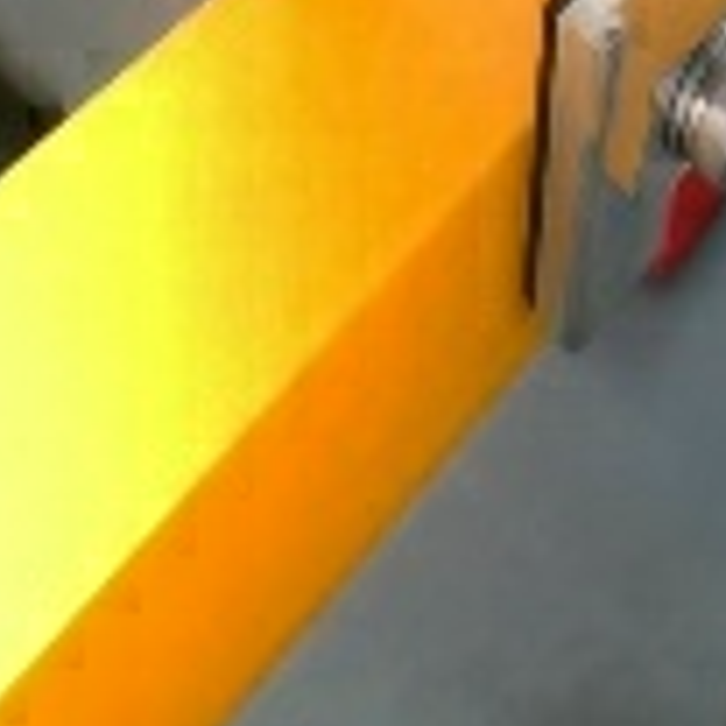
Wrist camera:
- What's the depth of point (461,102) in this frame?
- 13.3 cm
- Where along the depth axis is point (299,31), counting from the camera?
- 14.1 cm
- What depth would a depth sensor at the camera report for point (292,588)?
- 13.5 cm
